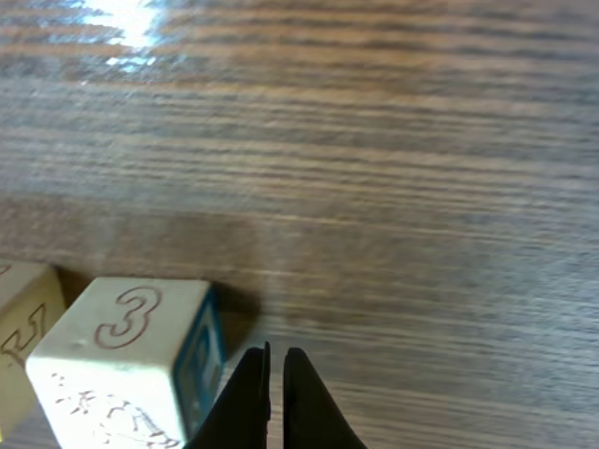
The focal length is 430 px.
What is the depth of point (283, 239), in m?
0.09
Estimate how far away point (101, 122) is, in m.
0.09
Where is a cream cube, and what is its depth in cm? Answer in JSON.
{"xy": [124, 365], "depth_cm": 8.1}
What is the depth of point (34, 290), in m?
0.10
